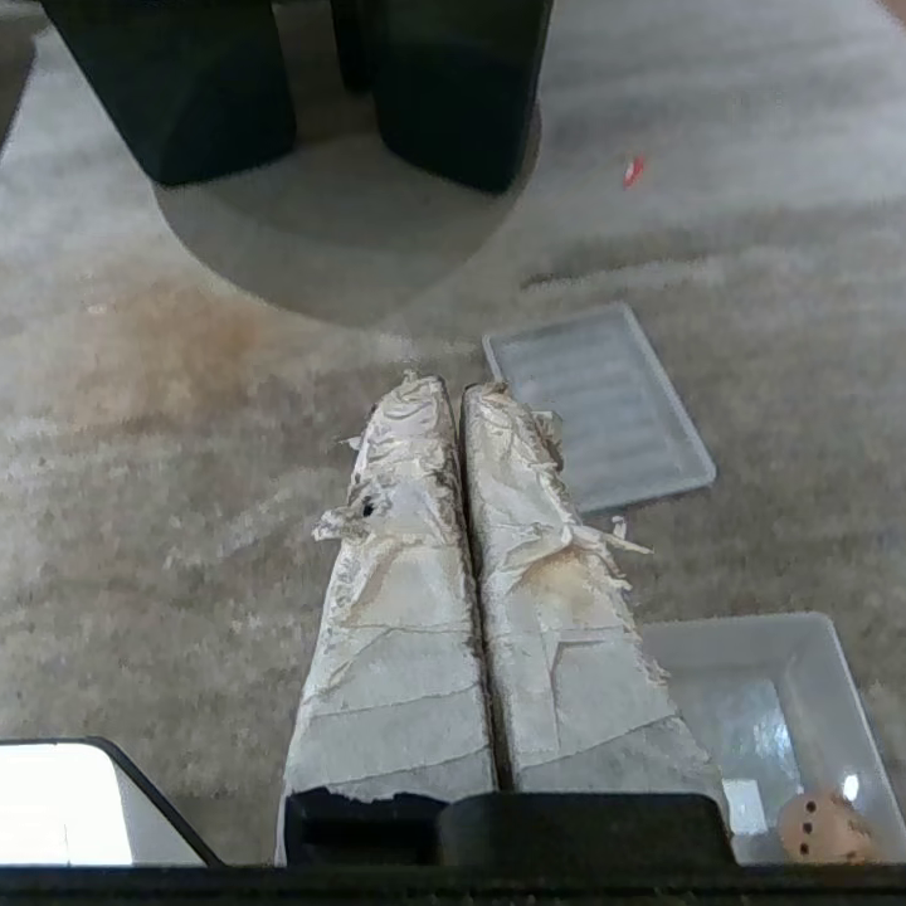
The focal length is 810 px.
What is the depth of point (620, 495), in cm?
84.3
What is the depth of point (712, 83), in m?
1.286
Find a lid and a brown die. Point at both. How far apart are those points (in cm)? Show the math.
Lid: at (599, 399), depth ≈ 92.1 cm
Brown die: at (823, 829), depth ≈ 58.9 cm
Offset in the image plane ≈ 35.0 cm
Depth offset = 92.1 − 58.9 = 33.2 cm
Straight-line distance = √(offset in the image plane² + depth offset²) = √(35.0² + 33.2²) = 48.2 cm
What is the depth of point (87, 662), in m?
0.801
